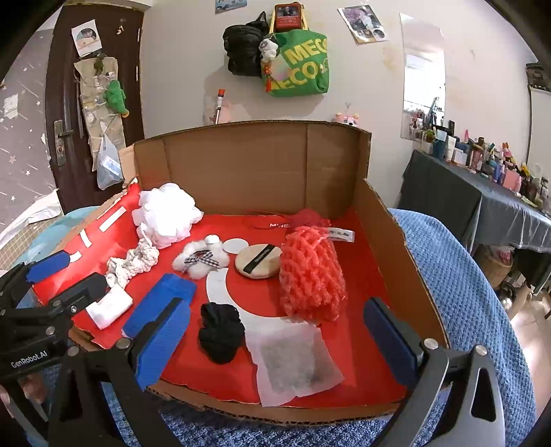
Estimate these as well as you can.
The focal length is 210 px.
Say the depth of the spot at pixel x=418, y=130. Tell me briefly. From the lens, the spot at pixel x=418, y=130 is about 90.4 cm away.
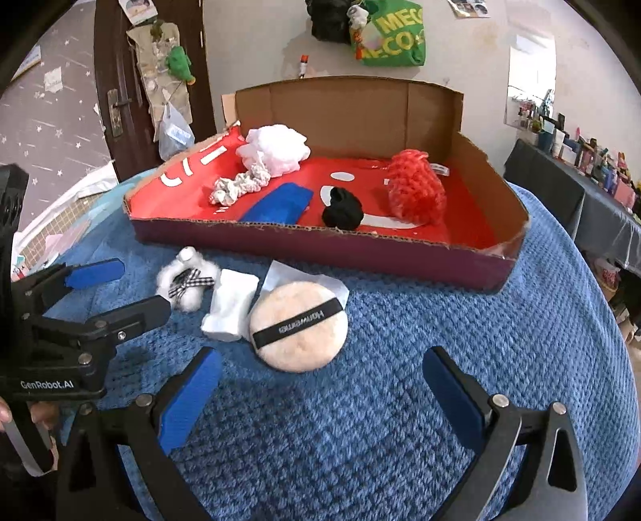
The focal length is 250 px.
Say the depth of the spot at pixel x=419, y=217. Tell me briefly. From the lens, the spot at pixel x=419, y=217 is about 20.9 cm away.
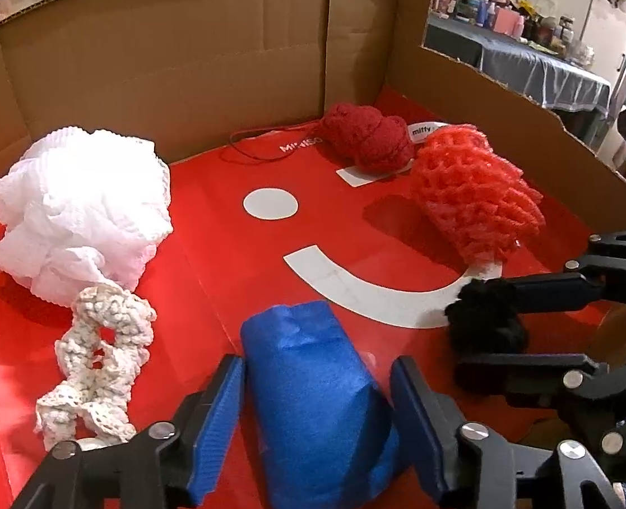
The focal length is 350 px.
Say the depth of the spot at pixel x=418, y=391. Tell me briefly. From the lens, the spot at pixel x=418, y=391 is about 8.8 cm away.
